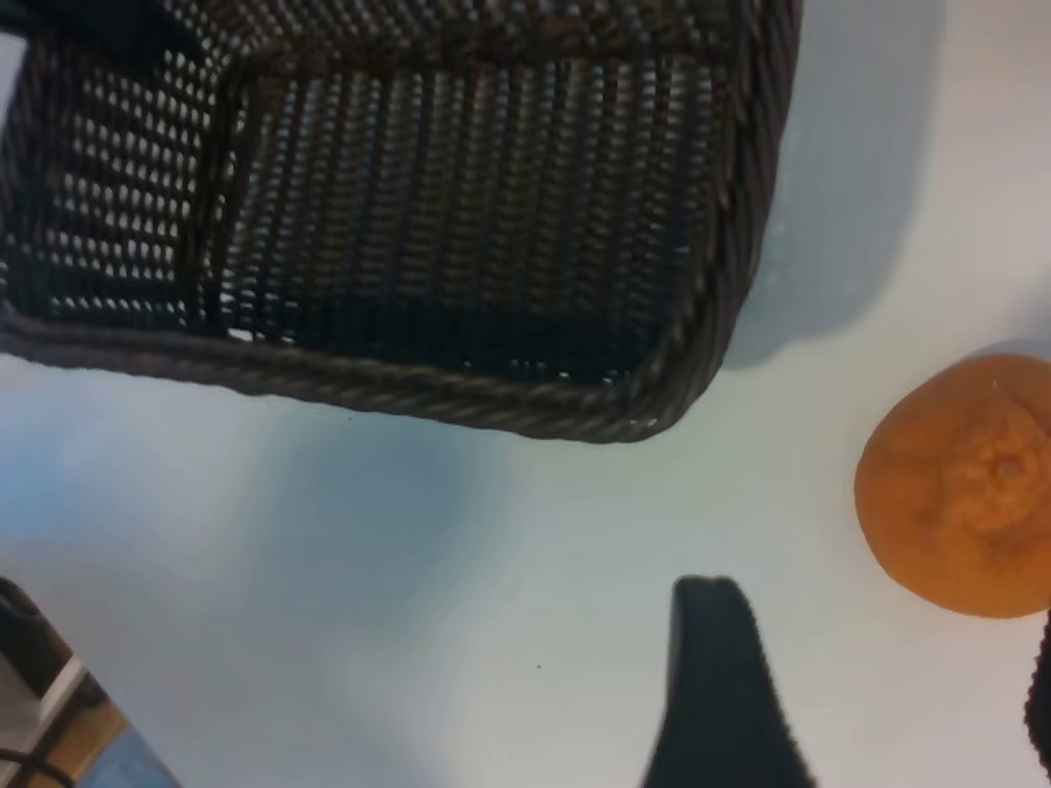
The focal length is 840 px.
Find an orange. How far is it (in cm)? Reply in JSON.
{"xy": [969, 494], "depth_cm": 26.6}
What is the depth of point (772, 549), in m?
0.350
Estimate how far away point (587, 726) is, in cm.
35.7
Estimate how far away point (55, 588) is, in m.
0.456
